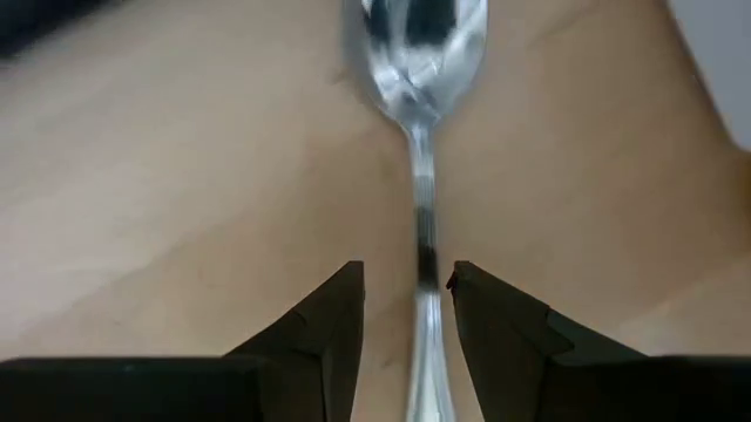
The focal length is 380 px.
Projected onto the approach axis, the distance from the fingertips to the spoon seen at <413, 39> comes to 0.018 meters.
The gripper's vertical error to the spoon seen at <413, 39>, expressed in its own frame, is 0.065 meters up.
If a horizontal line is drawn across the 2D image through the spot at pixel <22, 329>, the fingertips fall above it.
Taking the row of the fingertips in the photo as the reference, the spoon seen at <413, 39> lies above it.
